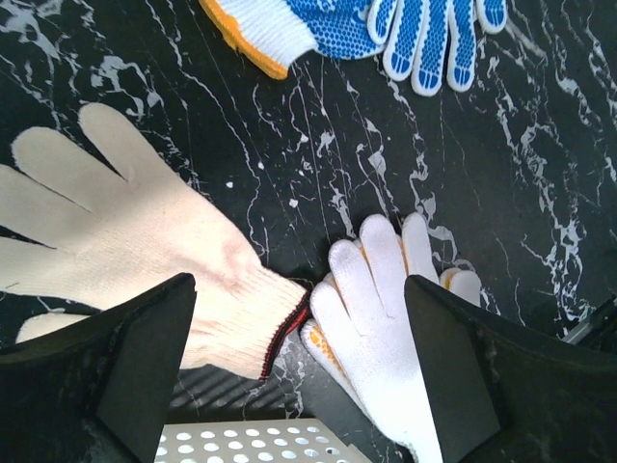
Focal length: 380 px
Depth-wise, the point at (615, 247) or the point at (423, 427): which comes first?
point at (423, 427)

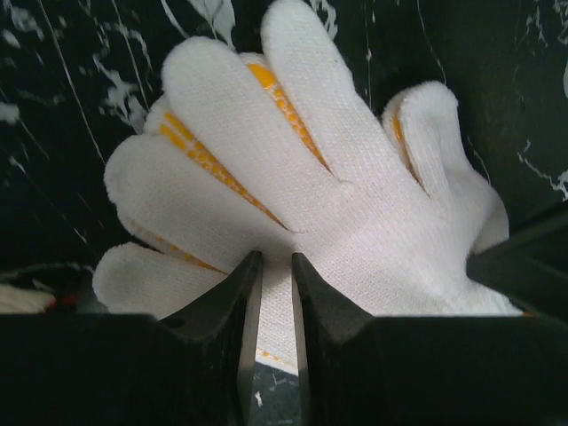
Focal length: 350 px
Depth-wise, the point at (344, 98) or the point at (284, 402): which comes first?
point at (344, 98)

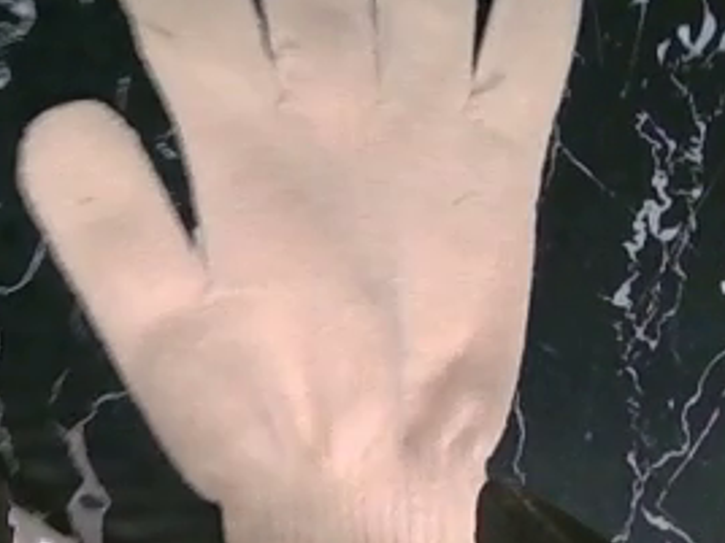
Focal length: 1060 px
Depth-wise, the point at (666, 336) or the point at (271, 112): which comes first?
point at (271, 112)

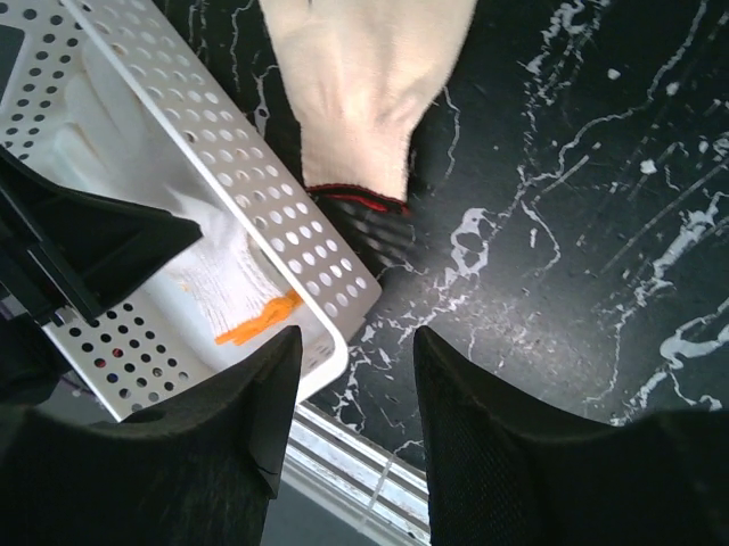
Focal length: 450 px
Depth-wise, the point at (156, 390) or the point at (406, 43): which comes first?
point at (406, 43)

